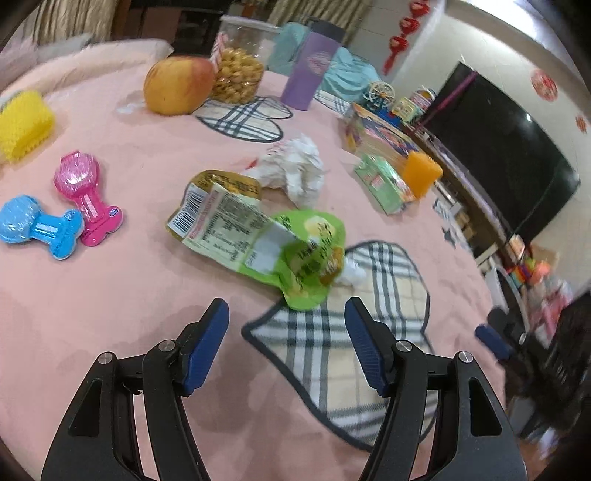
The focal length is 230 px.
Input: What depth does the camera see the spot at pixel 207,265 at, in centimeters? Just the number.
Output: 13.7
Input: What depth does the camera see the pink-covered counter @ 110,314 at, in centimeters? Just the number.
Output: 9.4
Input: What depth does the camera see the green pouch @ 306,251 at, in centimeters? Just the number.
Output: 14.5
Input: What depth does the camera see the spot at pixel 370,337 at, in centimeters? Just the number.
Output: 8.0
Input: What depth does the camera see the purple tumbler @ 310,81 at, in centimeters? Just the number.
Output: 34.0
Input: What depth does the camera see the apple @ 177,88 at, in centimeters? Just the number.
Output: 18.8
